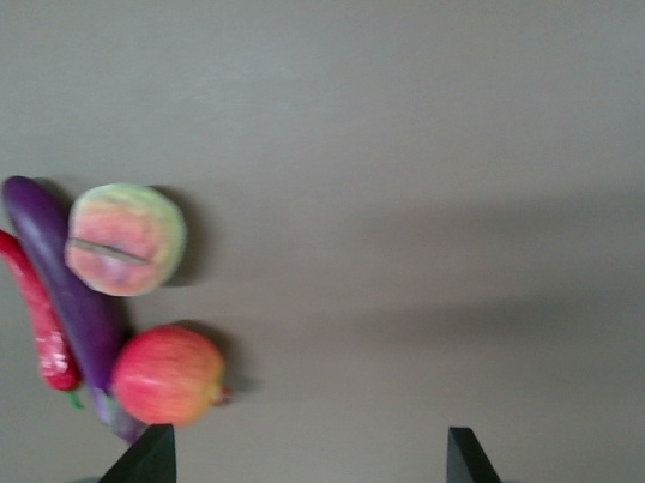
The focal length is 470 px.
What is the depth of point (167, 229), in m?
0.320
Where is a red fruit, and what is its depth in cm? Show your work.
Location: (168, 372)
Edges: (141, 333), (196, 419)
Size in the image = √((196 − 141)² + (419 − 333)²) = 102 px
Real size ≈ 7.6 cm
Depth = focal length × real size ÷ size in the image = 470 × 7.6 ÷ 102 = 35.0 cm
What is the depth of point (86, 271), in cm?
31.5
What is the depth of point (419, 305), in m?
0.364
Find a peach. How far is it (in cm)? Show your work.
Location: (125, 243)
Edges: (118, 294), (133, 185)
Size in the image = √((133 − 118)² + (294 − 185)²) = 110 px
Real size ≈ 7.6 cm
Depth = focal length × real size ÷ size in the image = 470 × 7.6 ÷ 110 = 32.5 cm
